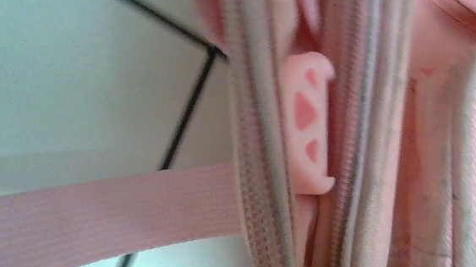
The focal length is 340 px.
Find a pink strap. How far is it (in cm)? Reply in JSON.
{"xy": [57, 230], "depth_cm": 11.0}
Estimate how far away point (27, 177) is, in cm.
11.0
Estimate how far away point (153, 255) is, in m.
0.132
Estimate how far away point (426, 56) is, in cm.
15.8
